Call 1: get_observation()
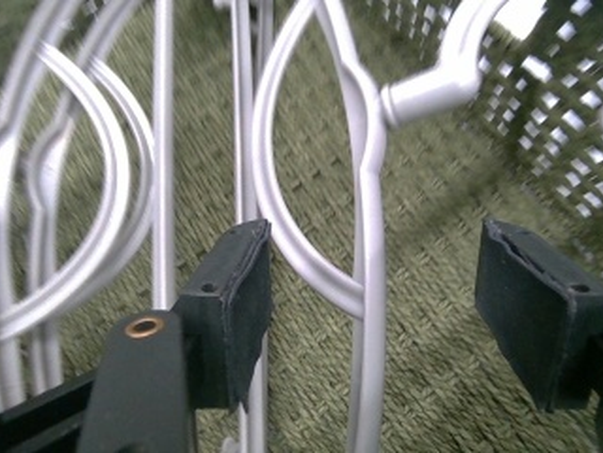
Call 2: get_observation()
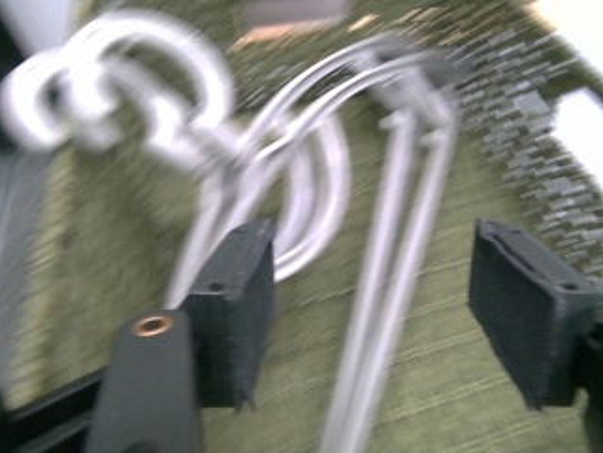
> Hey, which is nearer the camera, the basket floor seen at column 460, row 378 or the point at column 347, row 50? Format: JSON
{"answer": "basket floor seen at column 460, row 378"}
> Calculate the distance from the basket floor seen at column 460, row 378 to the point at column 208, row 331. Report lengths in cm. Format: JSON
{"answer_cm": 19.0}
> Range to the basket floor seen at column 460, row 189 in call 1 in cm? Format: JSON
{"answer_cm": 21.1}
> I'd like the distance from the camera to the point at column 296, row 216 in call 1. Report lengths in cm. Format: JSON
{"answer_cm": 22.3}
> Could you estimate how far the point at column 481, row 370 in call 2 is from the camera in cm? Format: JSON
{"answer_cm": 22.3}
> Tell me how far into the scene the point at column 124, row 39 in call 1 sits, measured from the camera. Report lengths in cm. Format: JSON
{"answer_cm": 28.0}
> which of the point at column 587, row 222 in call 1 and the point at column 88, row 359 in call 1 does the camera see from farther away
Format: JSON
{"answer": "point at column 88, row 359 in call 1"}
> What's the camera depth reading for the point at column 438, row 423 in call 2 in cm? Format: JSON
{"answer_cm": 20.8}
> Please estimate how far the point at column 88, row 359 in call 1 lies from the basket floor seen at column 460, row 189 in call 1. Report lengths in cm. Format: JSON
{"answer_cm": 21.4}
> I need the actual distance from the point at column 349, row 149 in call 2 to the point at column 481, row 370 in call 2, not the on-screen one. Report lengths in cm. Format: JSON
{"answer_cm": 18.7}
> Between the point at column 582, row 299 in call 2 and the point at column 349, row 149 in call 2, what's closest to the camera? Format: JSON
{"answer": "point at column 582, row 299 in call 2"}
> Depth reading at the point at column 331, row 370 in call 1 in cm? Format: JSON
{"answer_cm": 19.6}
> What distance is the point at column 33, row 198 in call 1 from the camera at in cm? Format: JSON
{"answer_cm": 17.6}
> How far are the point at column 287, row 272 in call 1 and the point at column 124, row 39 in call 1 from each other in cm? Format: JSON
{"answer_cm": 19.6}
